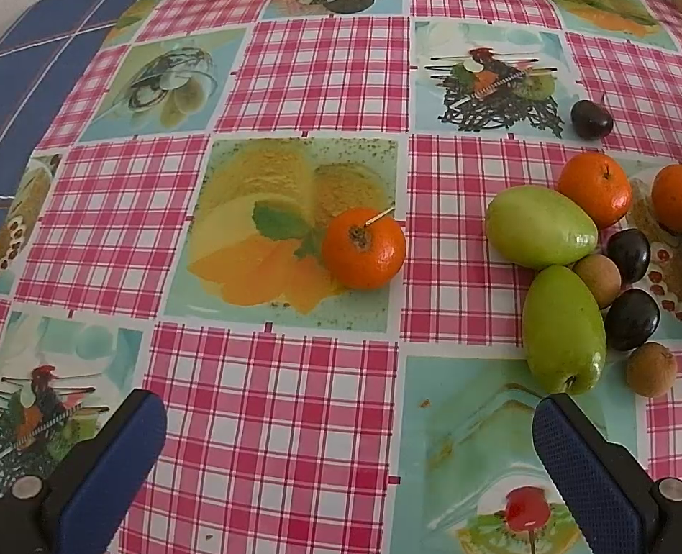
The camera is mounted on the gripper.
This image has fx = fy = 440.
Checking: how far is point (413, 472) from the lone orange located at (364, 248)? No need to be exact. Tell me briefly.

It's about 0.10 m.

How far is the lone orange located at (364, 248) from me, looking through this camera? No need to be exact. Tell me briefly.

I'd estimate 0.19 m.

depth of point (586, 138)
No need to be exact. Tell me briefly.

About 0.23 m from the camera.

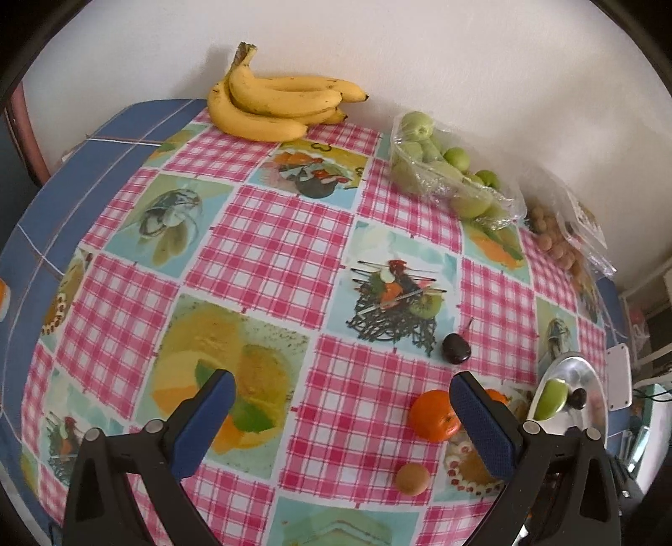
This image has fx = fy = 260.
Checking: how far is point (223, 364) from the dark plum located at (456, 347)? No need to be exact. Tell me briefly.

It's about 0.19 m.

How far is the small brown fruit located at (412, 479) from me, looking through this camera? No need to be exact. Tell me briefly.

I'd estimate 0.15 m.

depth of the tangerine located at (434, 415)
No need to be exact. Tell me briefly.

About 0.16 m from the camera.

